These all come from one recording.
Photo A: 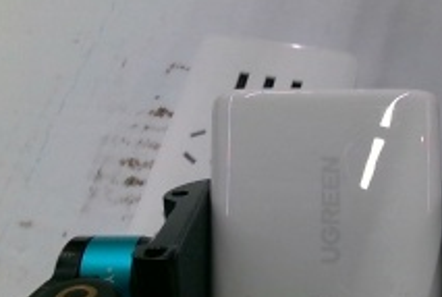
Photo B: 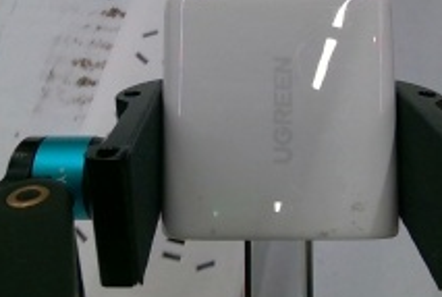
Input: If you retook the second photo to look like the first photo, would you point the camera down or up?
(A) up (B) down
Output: (A) up
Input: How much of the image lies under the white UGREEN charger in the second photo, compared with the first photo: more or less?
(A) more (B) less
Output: (A) more
